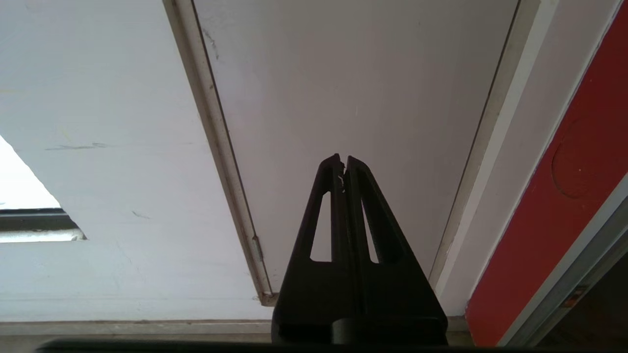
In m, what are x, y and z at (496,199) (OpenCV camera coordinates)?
(0.393, 0.046, 0.689)

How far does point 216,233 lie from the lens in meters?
0.78

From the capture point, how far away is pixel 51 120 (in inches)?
22.91

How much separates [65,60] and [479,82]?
69.7 centimetres

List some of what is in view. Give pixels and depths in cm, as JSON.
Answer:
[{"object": "white closet door", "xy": [353, 88], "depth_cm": 56.7}]

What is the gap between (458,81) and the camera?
556 millimetres

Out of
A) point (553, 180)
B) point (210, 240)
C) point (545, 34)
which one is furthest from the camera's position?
point (210, 240)

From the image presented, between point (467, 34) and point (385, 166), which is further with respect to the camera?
point (385, 166)

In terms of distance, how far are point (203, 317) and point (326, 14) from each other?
1019 millimetres

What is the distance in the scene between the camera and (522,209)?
0.67m

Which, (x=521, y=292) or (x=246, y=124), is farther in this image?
(x=521, y=292)

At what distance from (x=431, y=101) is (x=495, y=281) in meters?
0.51

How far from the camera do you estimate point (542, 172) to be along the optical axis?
60.8 centimetres

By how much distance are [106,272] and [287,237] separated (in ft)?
1.80

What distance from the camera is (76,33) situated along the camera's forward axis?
48.3 centimetres

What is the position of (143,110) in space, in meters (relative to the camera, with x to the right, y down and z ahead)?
(-0.310, -0.122, 0.566)

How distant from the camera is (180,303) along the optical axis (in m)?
1.01

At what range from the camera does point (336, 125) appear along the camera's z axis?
2.022 feet
